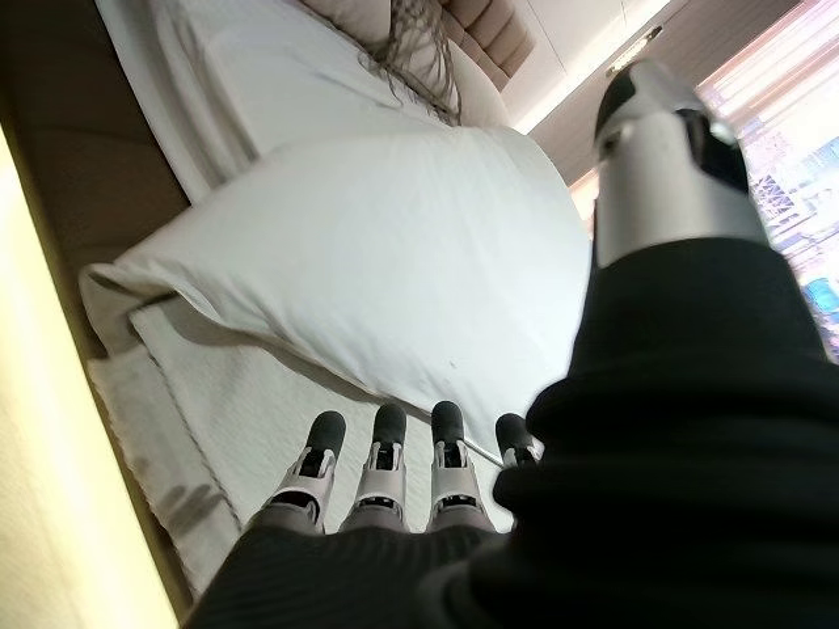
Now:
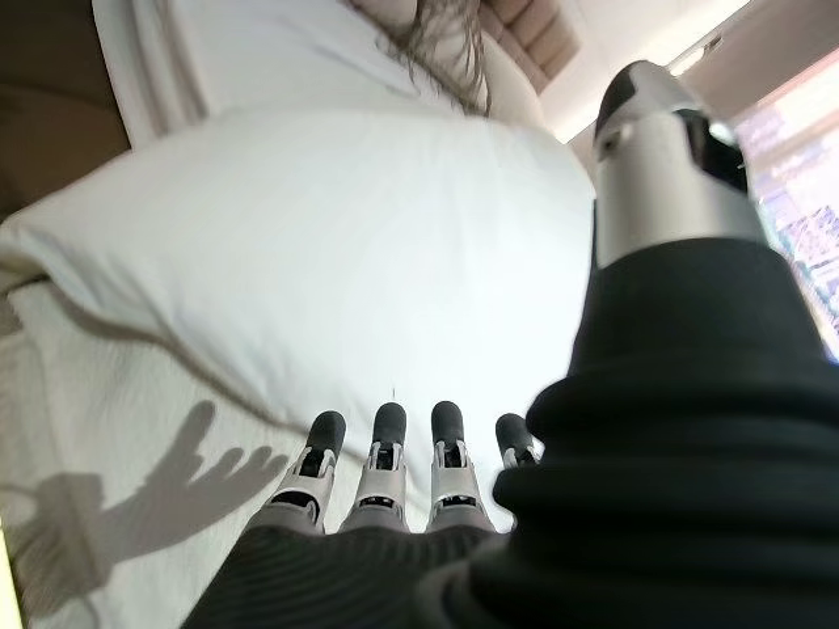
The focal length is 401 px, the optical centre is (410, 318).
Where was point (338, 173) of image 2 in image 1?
[376, 194]
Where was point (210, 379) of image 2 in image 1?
[308, 369]
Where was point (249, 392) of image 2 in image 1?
[342, 375]
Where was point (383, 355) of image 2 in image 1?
[436, 338]
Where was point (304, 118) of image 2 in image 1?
[342, 150]
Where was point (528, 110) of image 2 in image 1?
[495, 109]
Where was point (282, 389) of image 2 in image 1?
[366, 371]
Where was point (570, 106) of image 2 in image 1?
[529, 100]
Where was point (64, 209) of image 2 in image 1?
[179, 243]
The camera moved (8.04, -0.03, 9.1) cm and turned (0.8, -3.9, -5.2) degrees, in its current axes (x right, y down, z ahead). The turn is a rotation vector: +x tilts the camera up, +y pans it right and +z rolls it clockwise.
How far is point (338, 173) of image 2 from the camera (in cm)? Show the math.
In image 1: (376, 194)
Lens distortion: small
With the camera's turn undone = (376, 194) rotated by (-0.8, 3.9, 5.2) degrees = (414, 199)
Disparity in x = 414 - 338 = 76 px
Pixels from centre = 414 - 410 = 4 px
Depth = (focal length · move right - pixels from centre · move ahead) / disparity = (401 · 8.04 - 4 · 9.1) / 76 = (3224.04 - 36.4) / 76 = 3187.64 / 76 = 41.9 cm
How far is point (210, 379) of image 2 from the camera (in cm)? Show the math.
In image 1: (308, 369)
Lens distortion: small
With the camera's turn undone = (308, 369) rotated by (-0.8, 3.9, 5.2) degrees = (332, 366)
Disparity in x = 332 - 210 = 122 px
Pixels from centre = 332 - 410 = -78 px
Depth = (focal length · move right - pixels from centre · move ahead) / disparity = (401 · 8.04 - (-78) · 9.1) / 122 = (3224.04 - (-709.8)) / 122 = 3933.84 / 122 = 32.2 cm
